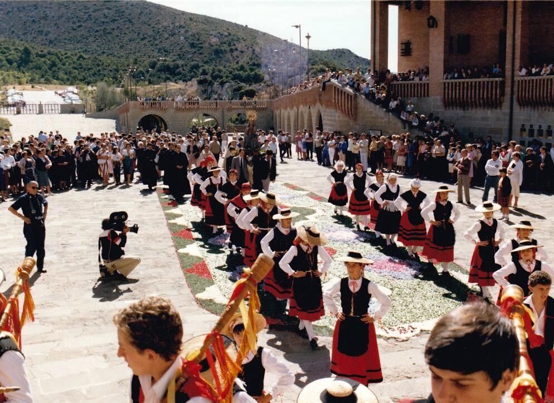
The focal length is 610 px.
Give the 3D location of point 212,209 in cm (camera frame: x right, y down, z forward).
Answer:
(-142, 18, 1346)

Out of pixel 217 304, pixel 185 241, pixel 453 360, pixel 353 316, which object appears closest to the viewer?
pixel 453 360

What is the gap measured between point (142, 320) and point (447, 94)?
25236 mm

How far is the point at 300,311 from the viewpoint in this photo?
7613 mm

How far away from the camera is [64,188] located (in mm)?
21094

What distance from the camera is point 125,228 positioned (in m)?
10.6

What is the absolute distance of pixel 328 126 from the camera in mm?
32406

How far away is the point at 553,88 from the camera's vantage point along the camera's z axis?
2144cm

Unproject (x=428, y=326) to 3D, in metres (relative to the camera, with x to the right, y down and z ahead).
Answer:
(2.02, 1.67, 8.16)

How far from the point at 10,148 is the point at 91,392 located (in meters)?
15.8

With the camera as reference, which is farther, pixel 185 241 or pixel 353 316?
pixel 185 241

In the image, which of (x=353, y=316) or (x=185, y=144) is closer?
(x=353, y=316)

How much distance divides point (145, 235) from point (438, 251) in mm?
6695

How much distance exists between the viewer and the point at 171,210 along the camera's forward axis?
16859mm

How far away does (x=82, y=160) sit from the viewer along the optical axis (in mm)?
21344

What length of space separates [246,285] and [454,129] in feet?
78.8

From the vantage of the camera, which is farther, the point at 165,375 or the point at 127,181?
the point at 127,181

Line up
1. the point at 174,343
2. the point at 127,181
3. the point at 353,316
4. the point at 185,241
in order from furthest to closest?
the point at 127,181 > the point at 185,241 > the point at 353,316 > the point at 174,343

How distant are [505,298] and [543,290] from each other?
2.21 metres

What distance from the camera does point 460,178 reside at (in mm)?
16922

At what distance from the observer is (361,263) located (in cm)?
613

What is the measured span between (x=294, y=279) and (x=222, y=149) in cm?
2288

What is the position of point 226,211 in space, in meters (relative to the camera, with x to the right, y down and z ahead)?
(-1.09, 0.21, 13.09)
